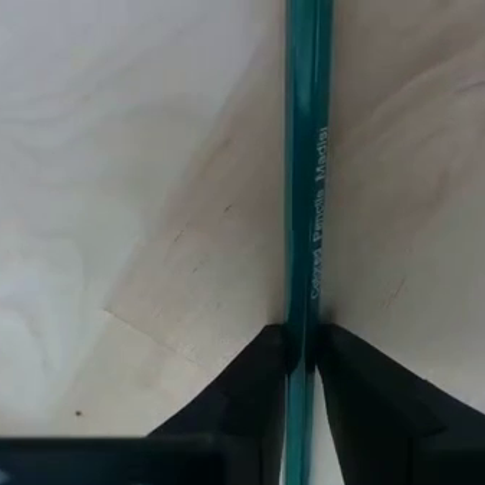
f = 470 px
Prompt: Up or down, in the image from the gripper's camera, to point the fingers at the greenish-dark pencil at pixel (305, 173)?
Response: Up

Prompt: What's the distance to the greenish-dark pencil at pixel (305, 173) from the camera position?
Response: About 0.080 m

